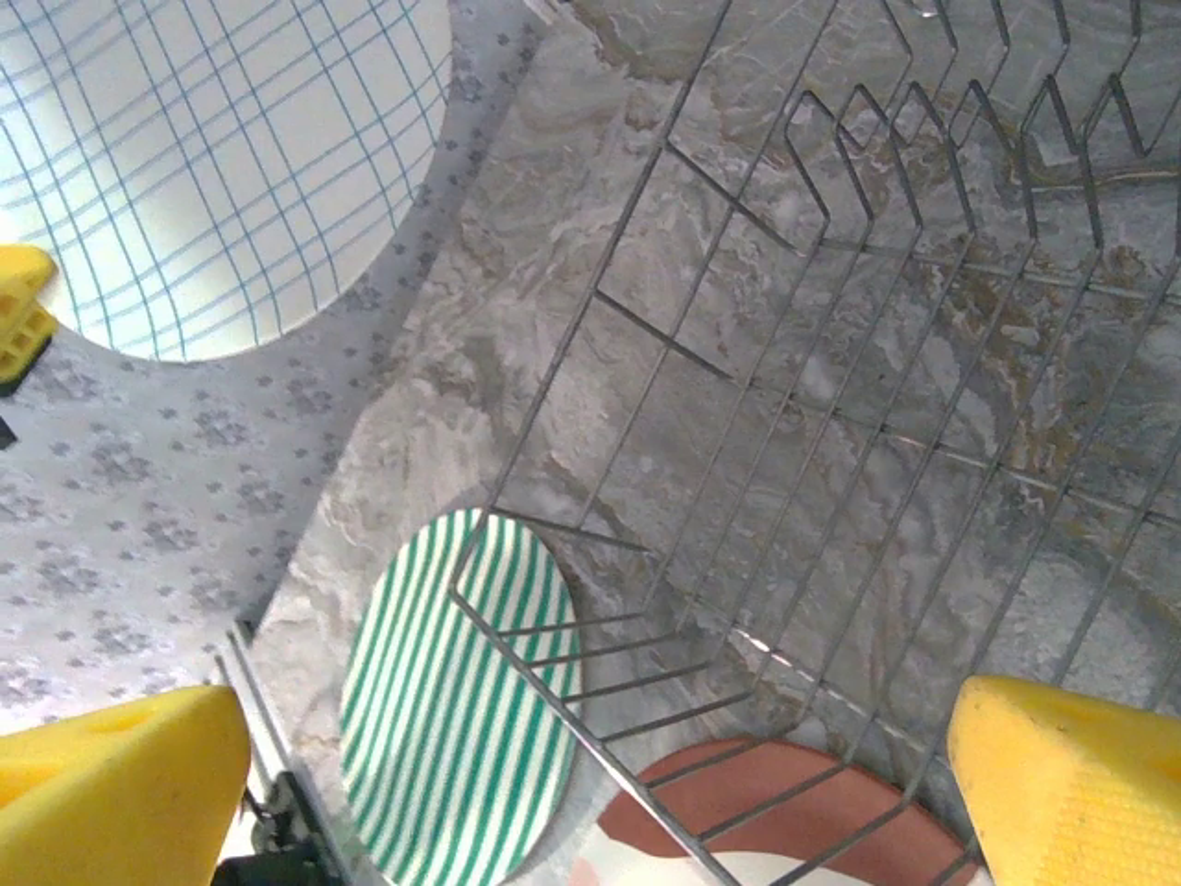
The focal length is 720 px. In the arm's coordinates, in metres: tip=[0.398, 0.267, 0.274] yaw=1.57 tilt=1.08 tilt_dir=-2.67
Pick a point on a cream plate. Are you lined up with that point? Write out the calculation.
Cream plate: at (775, 831)
Going straight down, the gripper lands at: (1045, 761)
Offset right in the picture: about -0.114 m
Offset up in the picture: about -0.023 m
Picture right, in the arm's axes = (cos(yaw), sin(yaw)) = (cos(1.57), sin(1.57)) = (0.001, 1.000)
Picture up, in the arm's axes = (-sin(yaw), cos(yaw)) = (-1.000, 0.001)
Move = offset right * picture right + offset up * picture up = -0.114 * (0.001, 1.000) + (-0.023) * (-1.000, 0.001) = (0.023, -0.114) m
Goal = tip + move = (0.398, 0.267) + (0.023, -0.114) = (0.421, 0.153) m
Length of the move = sqrt(0.023^2 + (-0.114)^2) = 0.116 m
Lined up (within 0.02 m)? 0.116 >= 0.02, so no
